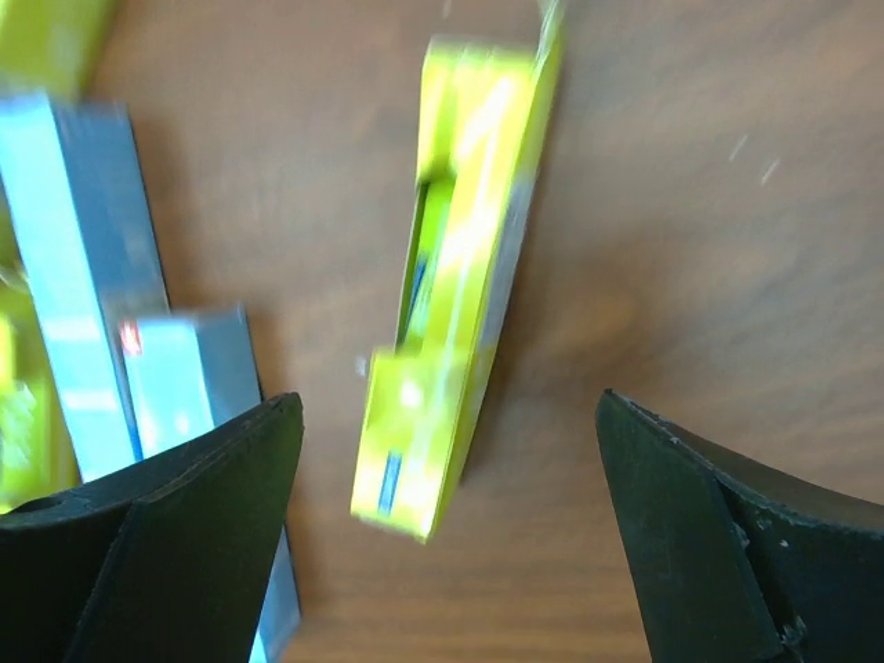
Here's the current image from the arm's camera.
Prompt: Which way must the yellow toothpaste box at 486,93 move to reach the blue box at 69,159, left or right?
Response: Left

Prompt: If we drive the gripper forward 39 millimeters, do the fingertips stop short of the point where they'd be even with the yellow toothpaste box at 486,93? Reply YES or NO.
Response: YES

Prompt: Would a 200 millimeters advance along the gripper axis move the fingertips beyond the level of the blue box at 69,159? Reply YES or NO.
Response: YES

